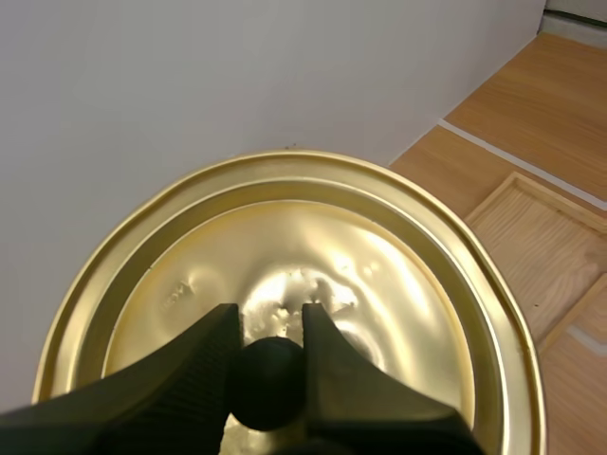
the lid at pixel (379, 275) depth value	13.7 centimetres
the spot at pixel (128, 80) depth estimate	30.3 centimetres
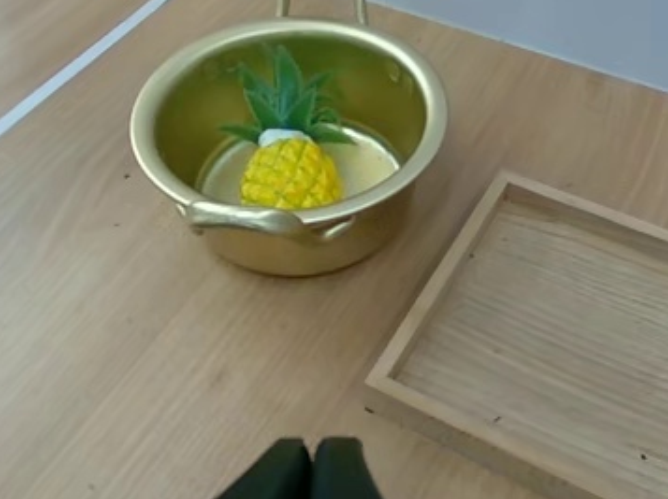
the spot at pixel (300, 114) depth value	41.9 centimetres
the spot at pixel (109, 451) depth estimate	34.8 centimetres
